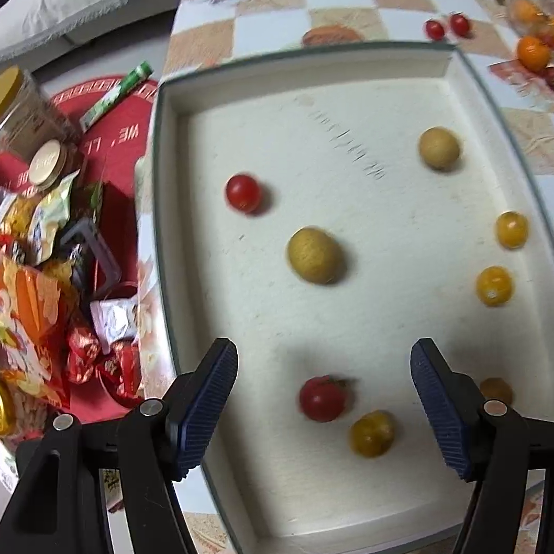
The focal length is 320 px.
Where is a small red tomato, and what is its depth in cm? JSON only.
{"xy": [243, 192], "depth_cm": 16.2}
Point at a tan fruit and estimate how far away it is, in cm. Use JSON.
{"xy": [314, 254], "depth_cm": 14.9}
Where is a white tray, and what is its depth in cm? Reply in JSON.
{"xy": [174, 194], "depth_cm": 17.3}
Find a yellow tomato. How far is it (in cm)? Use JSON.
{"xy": [372, 432], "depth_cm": 13.7}
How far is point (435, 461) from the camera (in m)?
0.15
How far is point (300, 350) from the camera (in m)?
0.16
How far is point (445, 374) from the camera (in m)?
0.09
